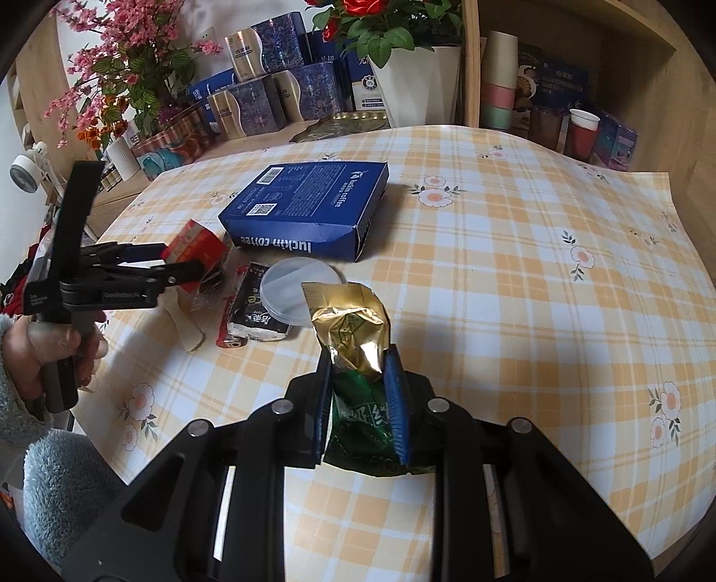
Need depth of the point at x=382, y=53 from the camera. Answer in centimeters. 28cm
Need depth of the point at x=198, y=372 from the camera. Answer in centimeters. 19cm
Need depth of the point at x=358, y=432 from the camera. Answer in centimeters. 10cm
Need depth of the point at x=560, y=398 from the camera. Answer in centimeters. 14cm
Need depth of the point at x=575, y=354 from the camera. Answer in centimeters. 16cm
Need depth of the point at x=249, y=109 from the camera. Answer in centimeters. 59cm
